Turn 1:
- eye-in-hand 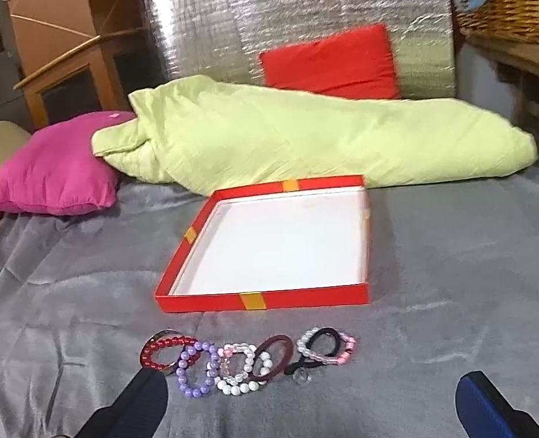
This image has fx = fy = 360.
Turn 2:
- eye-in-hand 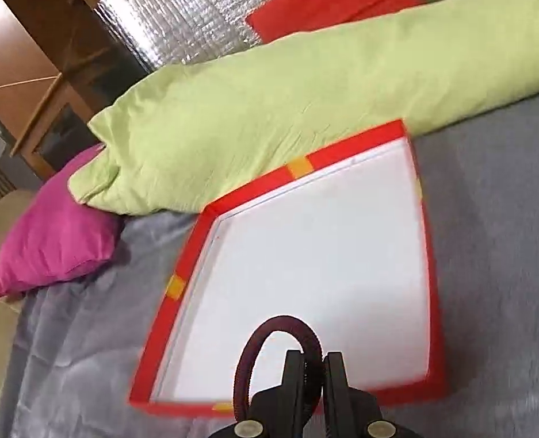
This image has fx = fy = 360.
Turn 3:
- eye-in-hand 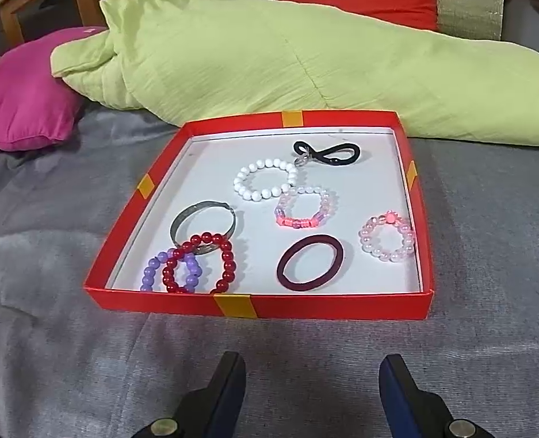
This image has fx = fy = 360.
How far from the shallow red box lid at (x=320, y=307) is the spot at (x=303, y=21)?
~37.2cm
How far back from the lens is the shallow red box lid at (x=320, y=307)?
~22.1cm
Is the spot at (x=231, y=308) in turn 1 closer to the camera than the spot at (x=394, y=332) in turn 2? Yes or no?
no
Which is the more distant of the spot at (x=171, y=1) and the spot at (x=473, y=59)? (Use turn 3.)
the spot at (x=171, y=1)
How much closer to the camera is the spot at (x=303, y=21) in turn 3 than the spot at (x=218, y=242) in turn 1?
18.3cm
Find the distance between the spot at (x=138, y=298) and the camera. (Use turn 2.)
~47.8cm
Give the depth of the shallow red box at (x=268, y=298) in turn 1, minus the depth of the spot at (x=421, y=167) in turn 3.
5.8cm
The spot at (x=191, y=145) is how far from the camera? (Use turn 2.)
~45.1cm
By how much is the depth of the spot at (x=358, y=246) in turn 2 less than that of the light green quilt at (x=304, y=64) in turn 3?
14.3cm
